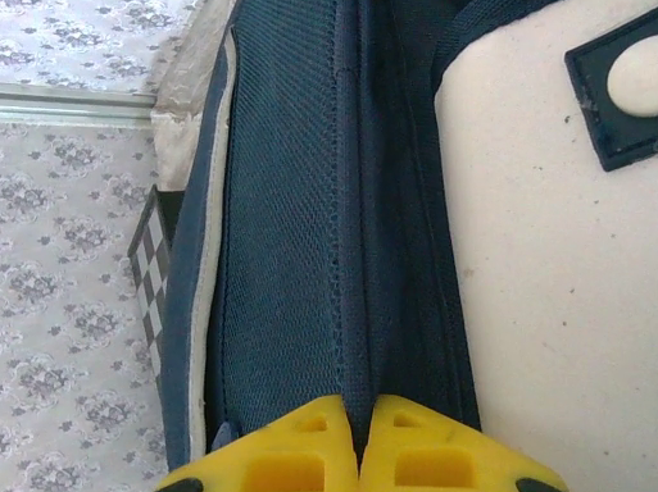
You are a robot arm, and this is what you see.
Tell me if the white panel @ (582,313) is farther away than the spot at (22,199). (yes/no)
No
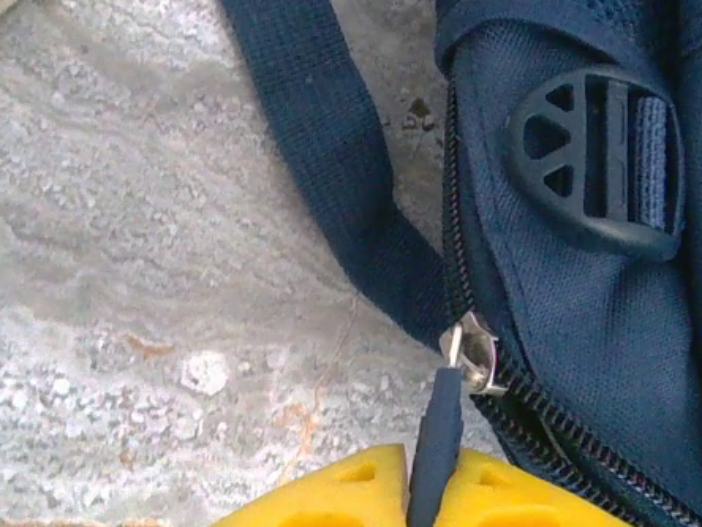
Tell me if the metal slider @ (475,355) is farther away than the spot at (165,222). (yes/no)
No
